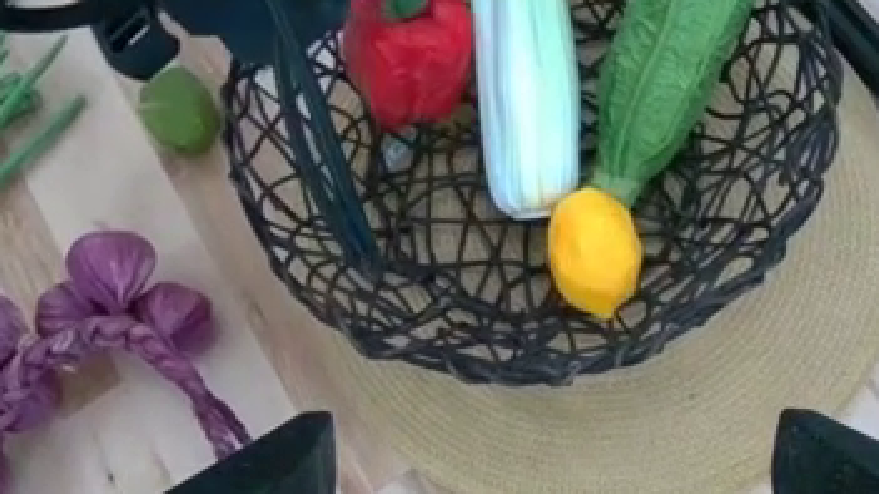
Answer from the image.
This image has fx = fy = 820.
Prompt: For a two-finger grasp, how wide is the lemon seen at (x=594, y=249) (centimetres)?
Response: 4.9 cm

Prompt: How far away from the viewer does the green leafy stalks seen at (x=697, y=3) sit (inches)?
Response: 16.0 in

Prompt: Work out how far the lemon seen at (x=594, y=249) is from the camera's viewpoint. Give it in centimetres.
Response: 43.1 cm

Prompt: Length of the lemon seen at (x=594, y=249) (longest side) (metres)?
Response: 0.072 m

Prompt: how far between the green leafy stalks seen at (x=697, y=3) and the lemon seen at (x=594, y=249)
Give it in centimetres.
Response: 13.3 cm

